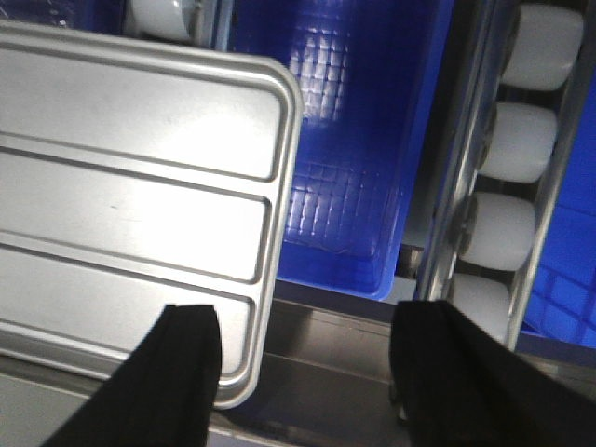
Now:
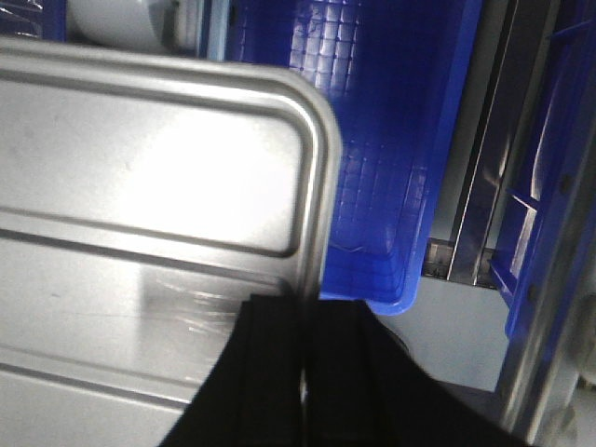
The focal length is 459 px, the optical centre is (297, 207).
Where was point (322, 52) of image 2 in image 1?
[315, 75]
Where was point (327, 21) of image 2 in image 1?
[320, 49]
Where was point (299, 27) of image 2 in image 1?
[295, 53]
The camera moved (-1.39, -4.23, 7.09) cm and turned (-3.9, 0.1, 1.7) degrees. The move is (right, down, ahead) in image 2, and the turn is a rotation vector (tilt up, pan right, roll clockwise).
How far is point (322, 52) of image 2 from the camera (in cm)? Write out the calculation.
In image 1: (315, 75)
Lens distortion: small
Without the rotation = (315, 75) rotated by (3.9, -0.1, -1.7) degrees = (310, 40)
Disparity in x = 310 − 322 = -12 px
Pixels from centre = 310 − 297 = 13 px
Depth = (focal length × move right − pixels from centre × move ahead) / disparity = (459 × (-1.39) − 13 × 7.09) / (-12) = (-638.01 − 92.17) / (-12) = -730.18 / (-12) = 60.8 cm
